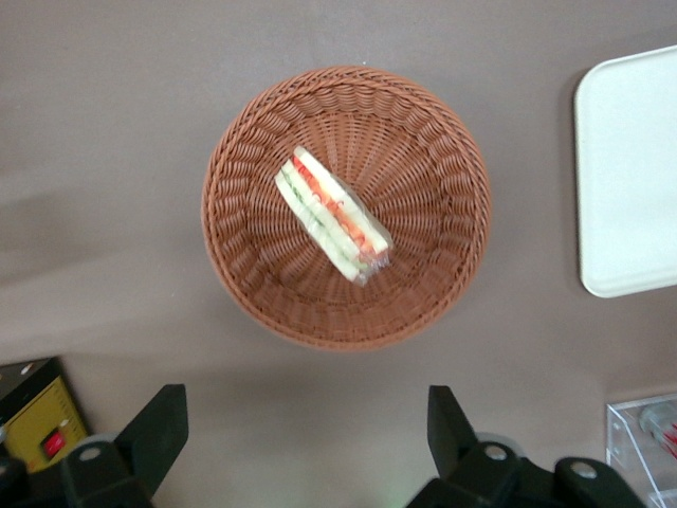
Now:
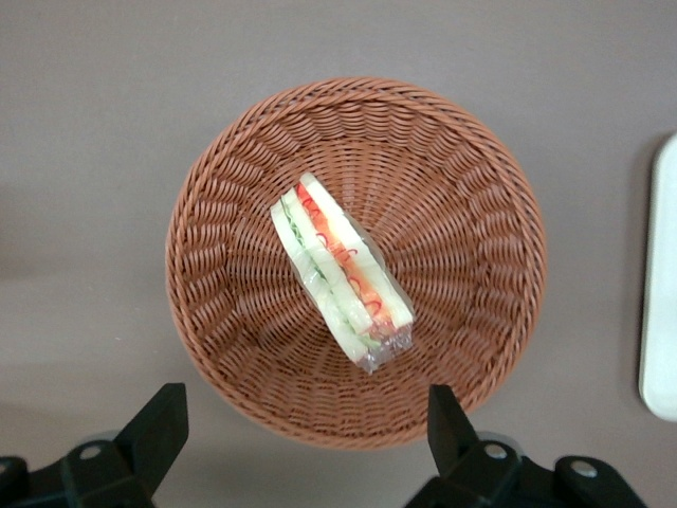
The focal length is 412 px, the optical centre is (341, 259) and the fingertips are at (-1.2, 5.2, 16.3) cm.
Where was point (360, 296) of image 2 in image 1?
[349, 234]
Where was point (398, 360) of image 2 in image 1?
[388, 278]
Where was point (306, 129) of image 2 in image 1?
[292, 112]
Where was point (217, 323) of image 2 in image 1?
[248, 271]
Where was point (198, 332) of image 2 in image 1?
[235, 280]
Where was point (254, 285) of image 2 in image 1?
[271, 238]
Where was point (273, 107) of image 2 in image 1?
[265, 100]
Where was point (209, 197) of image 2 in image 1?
[227, 176]
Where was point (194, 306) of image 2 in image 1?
[229, 260]
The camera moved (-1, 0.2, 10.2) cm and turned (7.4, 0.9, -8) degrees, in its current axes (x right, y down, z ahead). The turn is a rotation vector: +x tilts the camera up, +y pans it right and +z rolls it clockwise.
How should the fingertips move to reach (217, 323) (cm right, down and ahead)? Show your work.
Match in image 1: (248, 271)
Lens distortion: small
Corrected for the turn = (248, 271) rotated by (-7.4, -0.9, 8) degrees = (236, 311)
Parallax in x = 236 - 217 = 19 px
Pixels from centre = 236 - 341 = -105 px
Depth = (focal length * move right - pixels from centre * move ahead) / parallax = (412 * (-1) - (-105) * 10.2) / 19 = (-412 - (-1071)) / 19 = 659 / 19 = 34.7 cm
Right of the camera = (x - centre x) * depth / focal length = (217 - 341) * 34.7 / 412 = -10.4 cm
Down from the camera = (y - centre y) * depth / focal length = (323 - 259) * 34.7 / 412 = 5.4 cm
From the fingertips = (right, down, depth) - fingertips = (-10.4, 5.4, 34.7) - (-1.2, 5.2, 16.3) = (-9.2, 0.2, 18.4) cm
If I closed now, would that point be between the fingertips? no
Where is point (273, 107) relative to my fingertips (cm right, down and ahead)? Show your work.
Match in image 1: (265, 100)
Lens distortion: small
Corrected for the turn = (265, 100) rotated by (-7.4, -0.9, 8) degrees = (280, 149)
Parallax in y = 149 - 107 = 42 px
Pixels from centre = 149 - 259 = -110 px
Depth = (focal length * move down - pixels from centre * move ahead) / parallax = (412 * 0.2 - (-110) * 10.2) / 42 = (82.4 - (-1122)) / 42 = 1204.4 / 42 = 28.7 cm
Right of the camera = (x - centre x) * depth / focal length = (273 - 341) * 28.7 / 412 = -4.7 cm
Down from the camera = (y - centre y) * depth / focal length = (107 - 259) * 28.7 / 412 = -10.6 cm
From the fingertips = (right, down, depth) - fingertips = (-4.7, -10.6, 28.7) - (-1.2, 5.2, 16.3) = (-3.5, -15.8, 12.4) cm
If I closed now, would that point be between the fingertips? no
